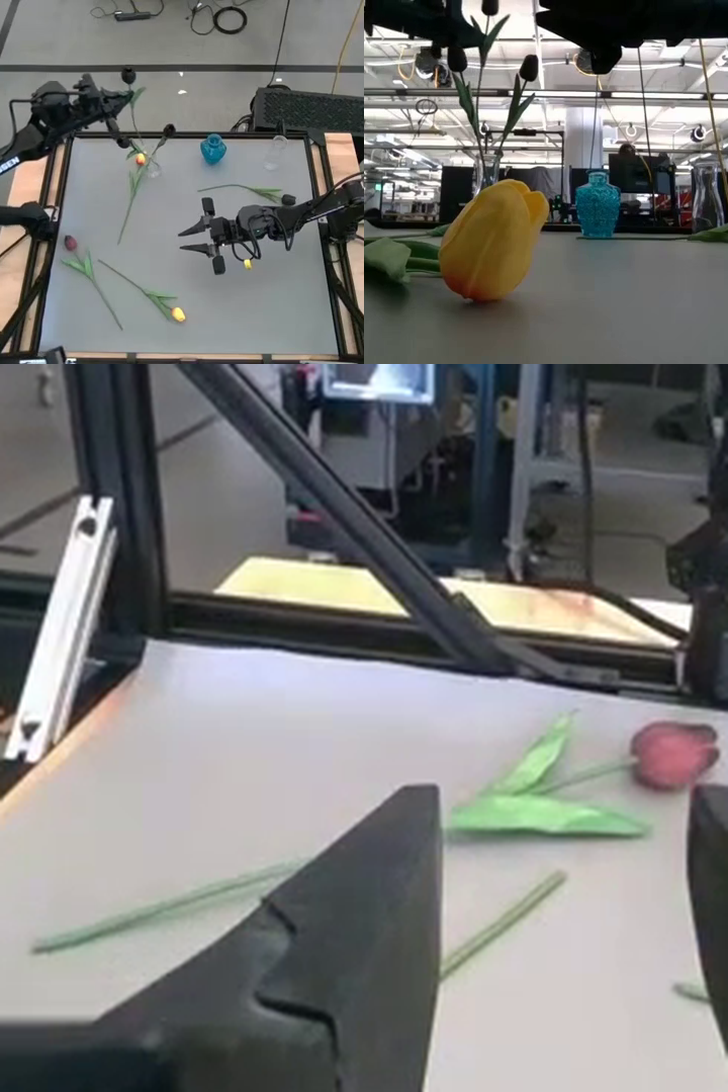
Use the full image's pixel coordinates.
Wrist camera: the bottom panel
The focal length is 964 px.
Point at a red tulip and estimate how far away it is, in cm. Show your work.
Location: (676, 748)
Opposite edges: (631, 757), (717, 757)
Size in the image = 717 - 631 = 86 px
Physical size: about 4.4 cm
Depth = focal length * physical size / size in the image = 964 * 4.4 / 86 = 49.3 cm
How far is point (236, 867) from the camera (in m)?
0.424
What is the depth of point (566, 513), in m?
2.925
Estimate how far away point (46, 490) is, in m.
3.214
